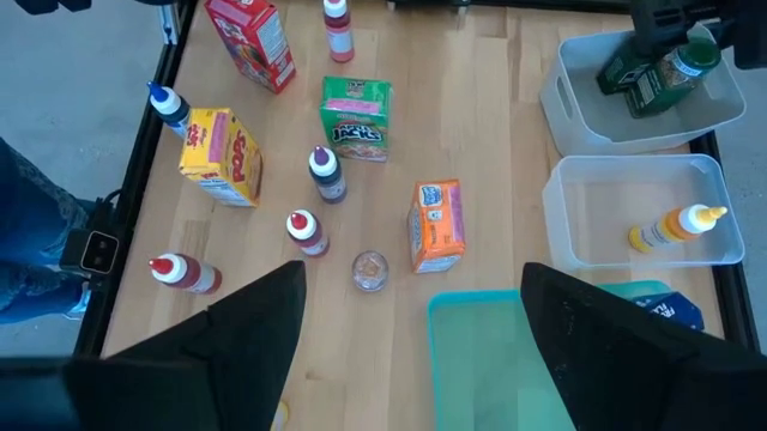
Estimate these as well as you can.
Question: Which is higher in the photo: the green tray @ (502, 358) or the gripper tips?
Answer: the gripper tips

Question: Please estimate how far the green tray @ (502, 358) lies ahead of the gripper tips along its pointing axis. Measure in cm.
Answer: 25.7 centimeters

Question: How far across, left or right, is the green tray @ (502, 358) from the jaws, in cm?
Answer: right: 12.6 centimeters

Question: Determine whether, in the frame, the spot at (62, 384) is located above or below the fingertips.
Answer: below

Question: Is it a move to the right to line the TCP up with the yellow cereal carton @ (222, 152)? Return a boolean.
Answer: false

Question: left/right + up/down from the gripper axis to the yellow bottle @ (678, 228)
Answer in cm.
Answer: right: 29.9 centimeters; down: 10.0 centimeters

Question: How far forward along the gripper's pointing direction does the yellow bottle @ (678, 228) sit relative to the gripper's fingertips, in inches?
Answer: 10.8 inches

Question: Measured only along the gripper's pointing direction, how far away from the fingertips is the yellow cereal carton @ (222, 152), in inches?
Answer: 11.2 inches

